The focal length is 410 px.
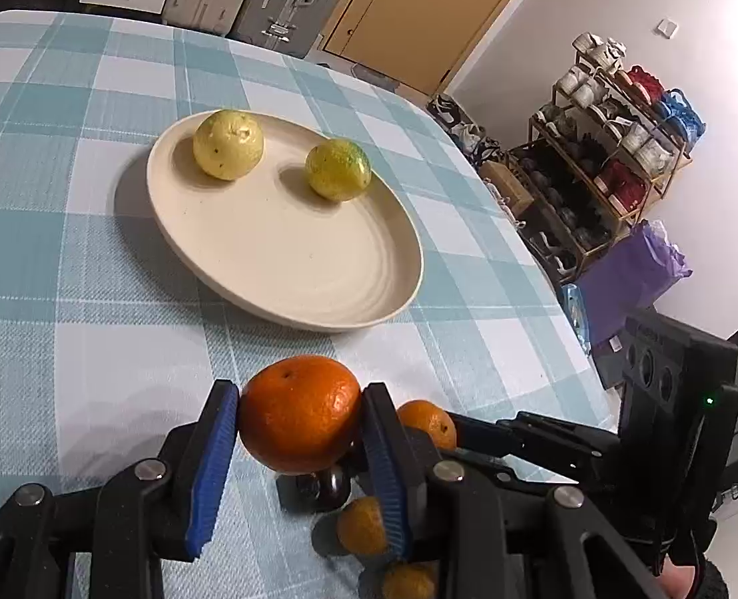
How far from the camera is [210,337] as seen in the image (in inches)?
8.63

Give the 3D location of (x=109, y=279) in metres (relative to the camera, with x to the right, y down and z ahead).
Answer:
(-0.146, -0.011, 0.200)

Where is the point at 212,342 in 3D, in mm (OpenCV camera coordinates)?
(-88, 25, 219)

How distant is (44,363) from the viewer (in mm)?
153

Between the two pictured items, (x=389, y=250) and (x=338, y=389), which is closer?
(x=338, y=389)

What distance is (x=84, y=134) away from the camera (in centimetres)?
24.3

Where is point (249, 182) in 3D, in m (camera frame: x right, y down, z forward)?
(-0.093, -0.093, 0.307)

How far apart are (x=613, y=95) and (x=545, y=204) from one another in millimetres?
693

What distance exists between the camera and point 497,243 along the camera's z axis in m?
0.516

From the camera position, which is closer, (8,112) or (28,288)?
(28,288)

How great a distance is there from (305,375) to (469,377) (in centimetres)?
24.2

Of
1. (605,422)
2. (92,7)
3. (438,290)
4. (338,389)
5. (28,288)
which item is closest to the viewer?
(338,389)

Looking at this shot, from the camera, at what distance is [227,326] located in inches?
9.07

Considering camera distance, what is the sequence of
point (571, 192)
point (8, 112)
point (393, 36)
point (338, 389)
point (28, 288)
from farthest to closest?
point (393, 36) → point (571, 192) → point (8, 112) → point (28, 288) → point (338, 389)

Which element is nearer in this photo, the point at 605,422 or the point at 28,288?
the point at 28,288

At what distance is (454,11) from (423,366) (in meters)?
2.735

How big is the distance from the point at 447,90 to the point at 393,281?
2877 millimetres

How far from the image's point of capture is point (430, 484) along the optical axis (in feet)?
0.255

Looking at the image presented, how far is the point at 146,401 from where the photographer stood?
0.582 ft

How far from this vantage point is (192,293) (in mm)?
228

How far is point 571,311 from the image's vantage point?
3.567 feet

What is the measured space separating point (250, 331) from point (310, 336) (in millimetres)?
41

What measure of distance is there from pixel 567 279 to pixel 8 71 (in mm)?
2048
